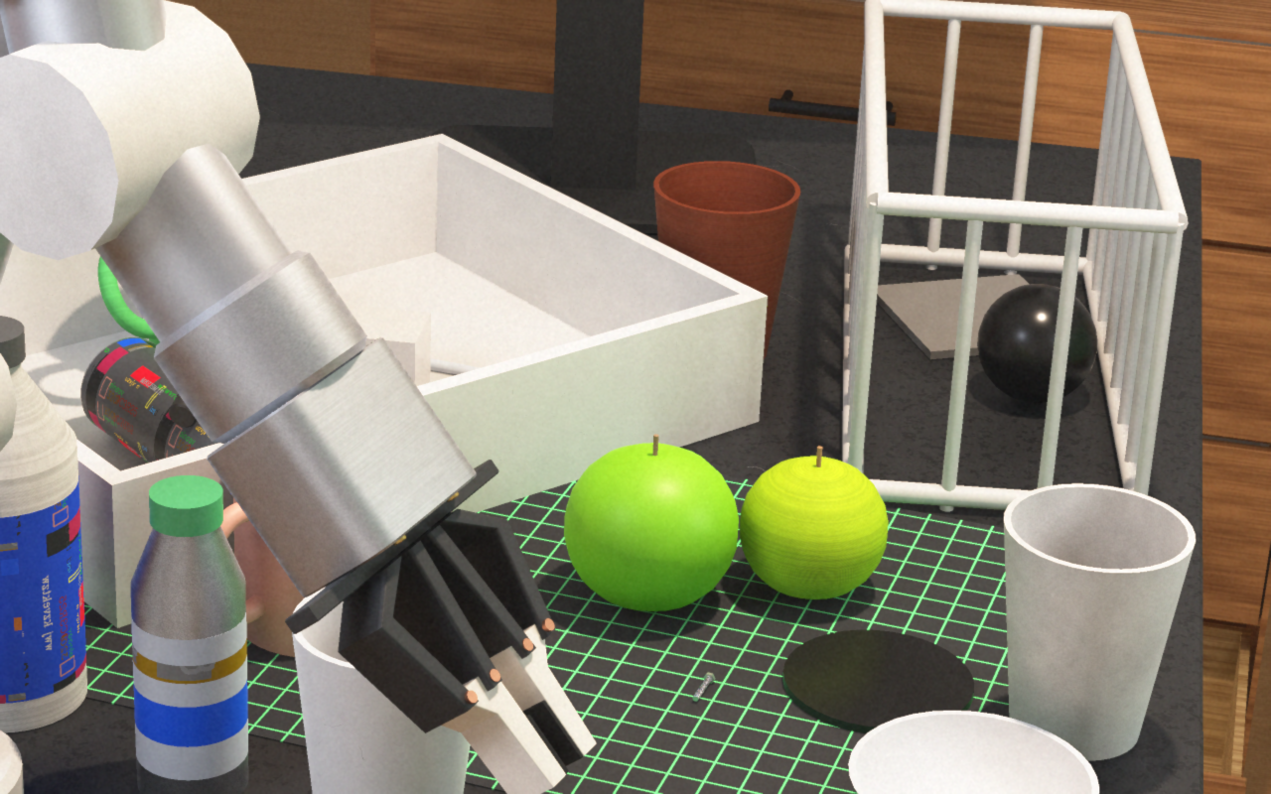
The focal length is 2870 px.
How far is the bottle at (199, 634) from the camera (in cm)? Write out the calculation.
True size ≈ 4.6 cm
Opposite edges: (132, 636), (245, 633)
Size in the image = √((245 − 132)² + (636 − 633)²) = 113 px
Distance from the camera = focal length × true size ÷ size in the image = 2870 × 4.6 ÷ 113 = 116.8 cm
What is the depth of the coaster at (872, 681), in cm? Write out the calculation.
True size ≈ 8.8 cm
Opposite edges: (783, 681), (973, 681)
Size in the image = 973 − 783 = 190 px
Distance from the camera = focal length × true size ÷ size in the image = 2870 × 8.8 ÷ 190 = 132.9 cm
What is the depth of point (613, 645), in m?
1.348
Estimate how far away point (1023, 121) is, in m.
1.743
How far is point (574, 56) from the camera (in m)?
1.824
